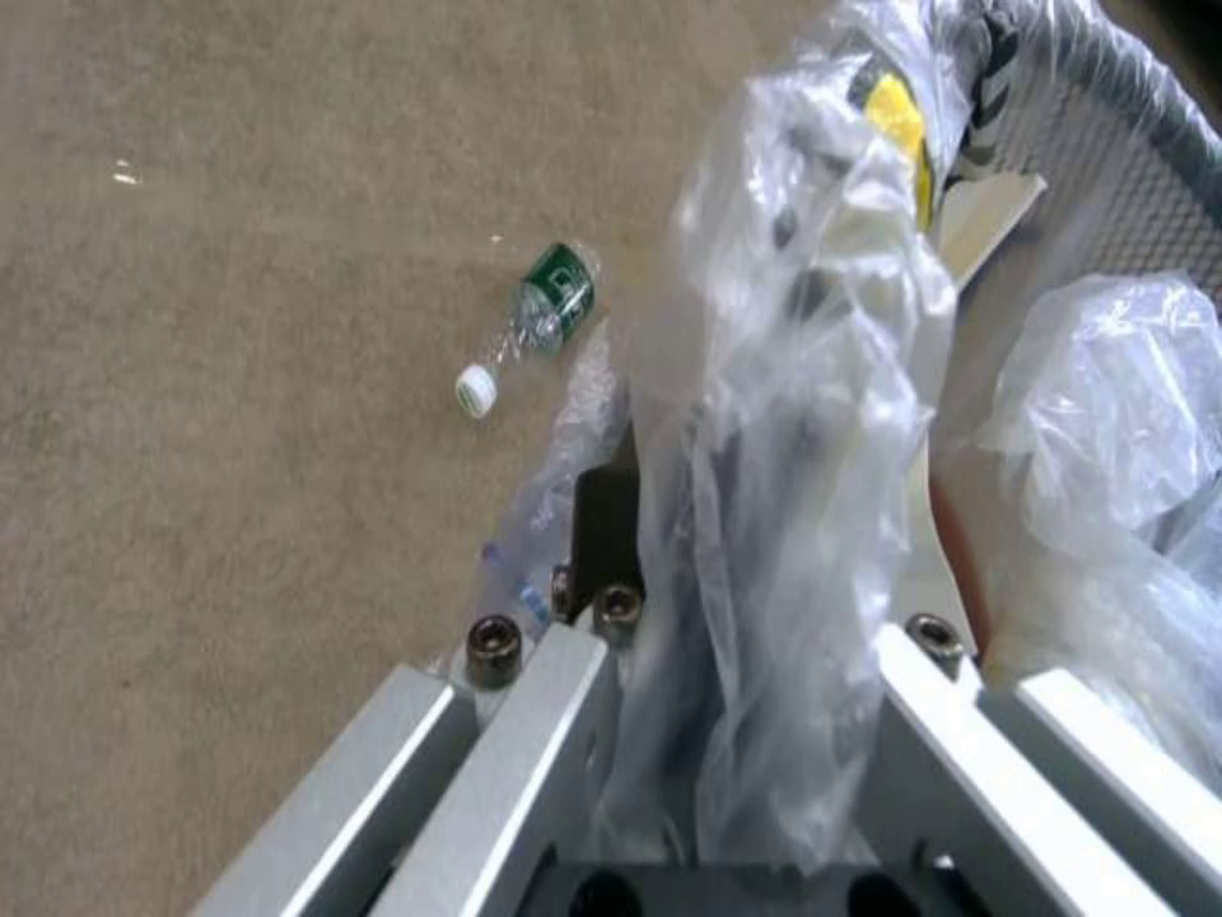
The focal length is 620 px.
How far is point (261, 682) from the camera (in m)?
0.408
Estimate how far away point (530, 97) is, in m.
0.664
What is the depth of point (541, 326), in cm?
55.6
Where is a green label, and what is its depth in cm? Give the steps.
Position in the image: (558, 275)
Endpoints: (548, 300), (588, 272)
Size in the image = √((588 − 548)² + (300 − 272)²) = 49 px
True size ≈ 4.5 cm
Distance from the camera = focal length × true size / size in the image = 620 × 4.5 / 49 = 56.9 cm
